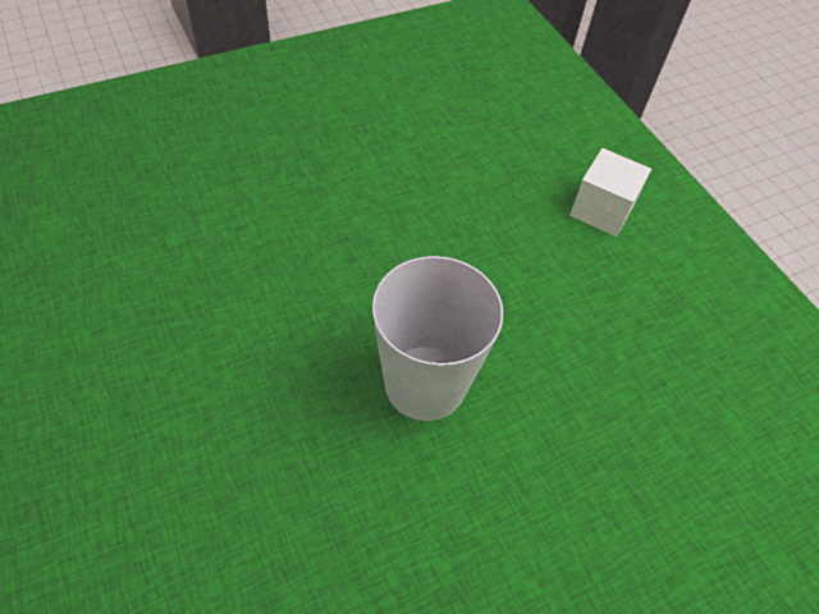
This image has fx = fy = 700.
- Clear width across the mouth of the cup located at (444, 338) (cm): 8.9 centimeters
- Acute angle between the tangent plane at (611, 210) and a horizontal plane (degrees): 90°
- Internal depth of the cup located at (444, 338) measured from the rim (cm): 10.8 centimeters
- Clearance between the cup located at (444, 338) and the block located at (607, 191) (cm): 20.1 centimeters
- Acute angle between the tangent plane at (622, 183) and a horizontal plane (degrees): 0°
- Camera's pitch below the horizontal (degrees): 56°
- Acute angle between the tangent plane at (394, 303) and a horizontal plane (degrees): 84°
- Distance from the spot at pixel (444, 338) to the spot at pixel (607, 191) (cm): 21.5 centimeters
